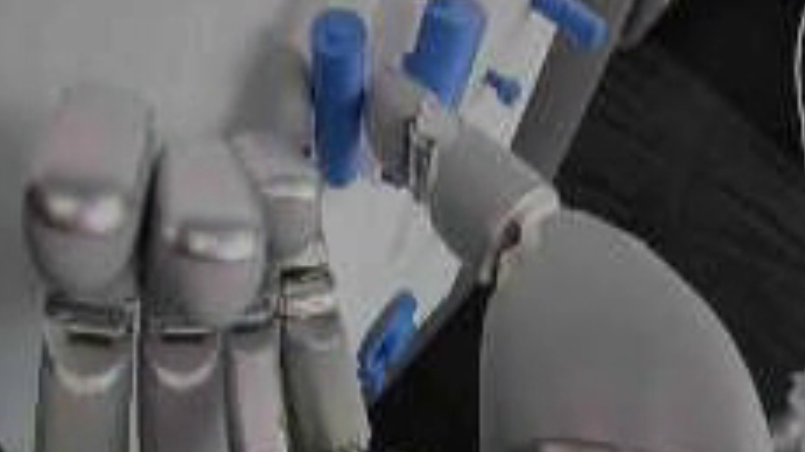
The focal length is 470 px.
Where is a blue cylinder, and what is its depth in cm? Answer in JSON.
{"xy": [334, 36], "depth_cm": 11.7}
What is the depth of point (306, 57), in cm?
14.2
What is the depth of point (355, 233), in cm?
23.1
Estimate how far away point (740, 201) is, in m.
1.486
